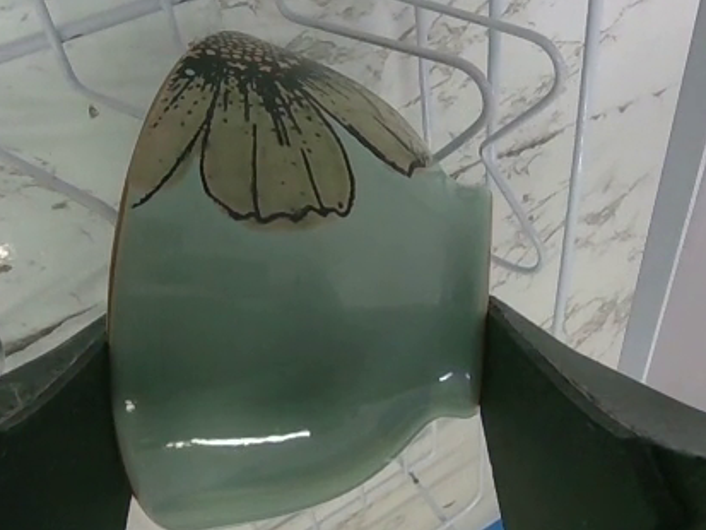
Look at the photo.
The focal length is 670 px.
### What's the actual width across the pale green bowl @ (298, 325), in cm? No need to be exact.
7 cm

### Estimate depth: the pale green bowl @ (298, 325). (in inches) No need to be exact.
5 in

